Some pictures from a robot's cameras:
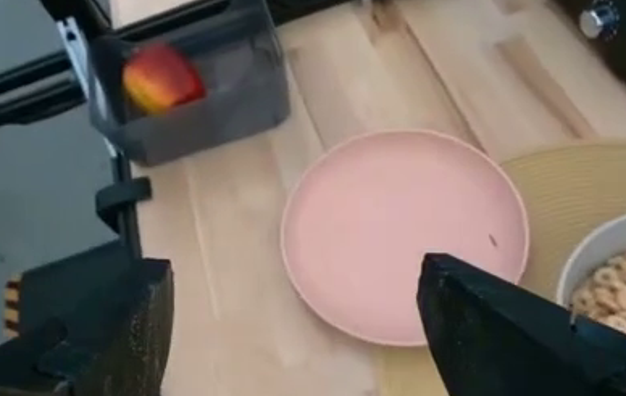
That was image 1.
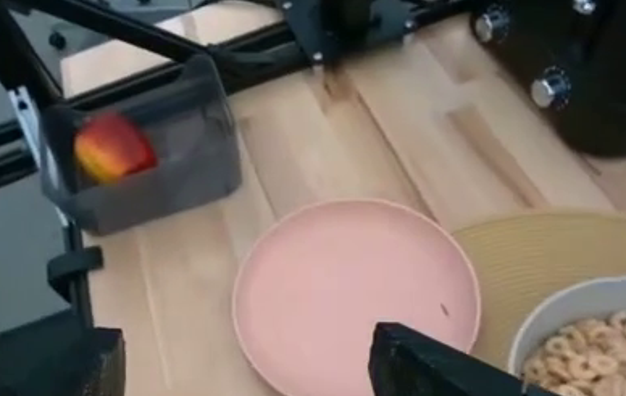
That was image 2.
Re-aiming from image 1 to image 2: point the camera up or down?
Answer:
up
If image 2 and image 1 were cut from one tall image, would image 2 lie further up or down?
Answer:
up
